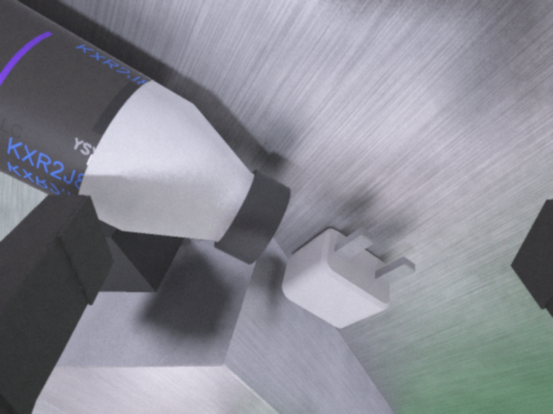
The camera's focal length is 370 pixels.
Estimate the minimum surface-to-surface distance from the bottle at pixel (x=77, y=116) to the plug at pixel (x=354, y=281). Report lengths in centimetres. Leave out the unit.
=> 2.5
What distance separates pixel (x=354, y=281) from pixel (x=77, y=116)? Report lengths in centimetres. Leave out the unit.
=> 10.8
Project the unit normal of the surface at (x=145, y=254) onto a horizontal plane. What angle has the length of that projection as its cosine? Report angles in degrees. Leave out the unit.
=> 0
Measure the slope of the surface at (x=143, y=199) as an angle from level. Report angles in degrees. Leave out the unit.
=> 29
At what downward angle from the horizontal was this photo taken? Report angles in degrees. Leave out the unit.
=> 45
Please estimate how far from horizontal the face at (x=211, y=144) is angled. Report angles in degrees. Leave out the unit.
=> 87
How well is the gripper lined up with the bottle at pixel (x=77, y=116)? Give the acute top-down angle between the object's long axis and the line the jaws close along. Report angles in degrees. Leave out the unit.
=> 28
